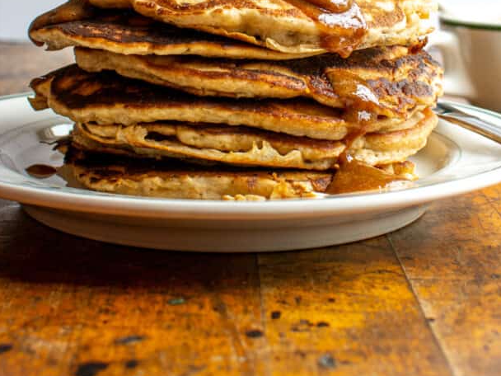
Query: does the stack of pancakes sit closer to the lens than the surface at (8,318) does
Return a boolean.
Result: False
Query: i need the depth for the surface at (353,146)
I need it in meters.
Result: Approx. 0.437 m
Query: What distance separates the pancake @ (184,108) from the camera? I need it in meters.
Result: Approx. 0.423 m
